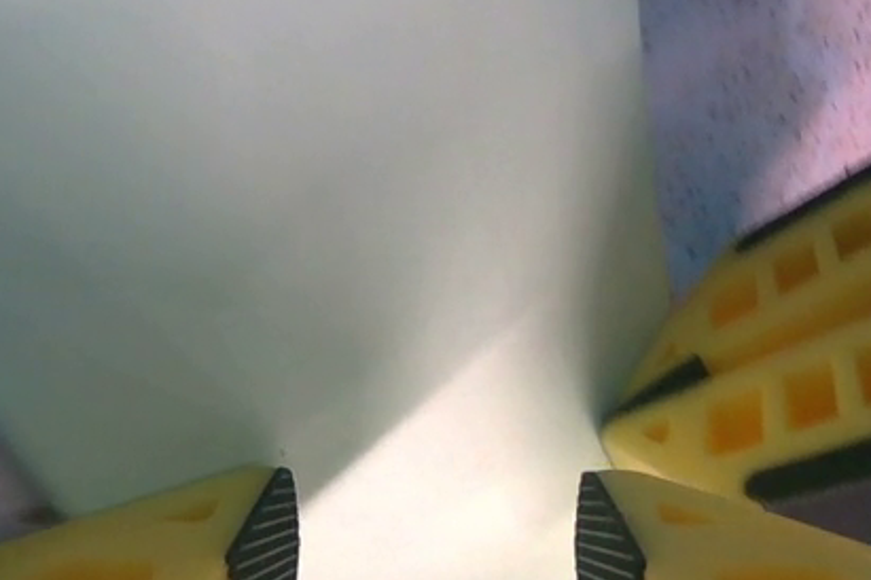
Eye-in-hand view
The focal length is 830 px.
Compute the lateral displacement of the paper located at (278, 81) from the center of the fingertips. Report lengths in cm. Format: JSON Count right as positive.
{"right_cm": -1.8}
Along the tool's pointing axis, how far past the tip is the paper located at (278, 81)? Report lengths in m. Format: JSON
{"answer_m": 0.023}
